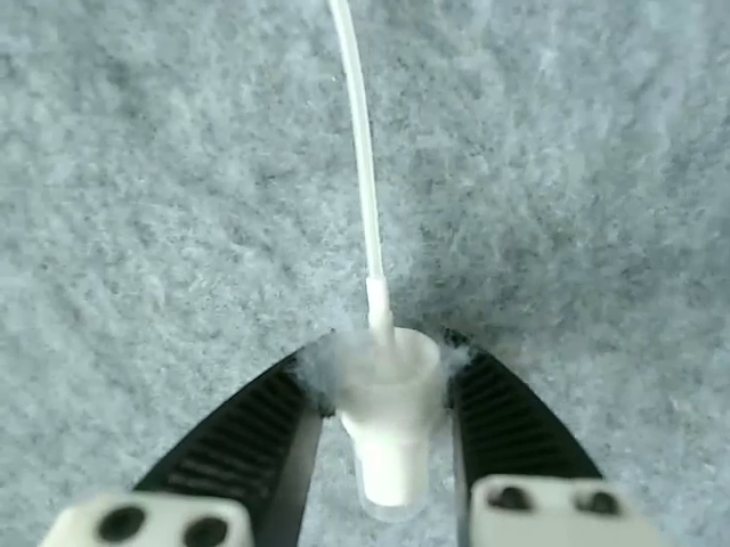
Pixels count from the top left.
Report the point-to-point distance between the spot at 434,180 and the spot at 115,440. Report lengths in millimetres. I'd say 128 mm.
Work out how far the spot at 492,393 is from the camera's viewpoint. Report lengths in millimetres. I'd say 106 mm.
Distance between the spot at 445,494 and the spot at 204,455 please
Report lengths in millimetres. About 86 mm, straight-line.
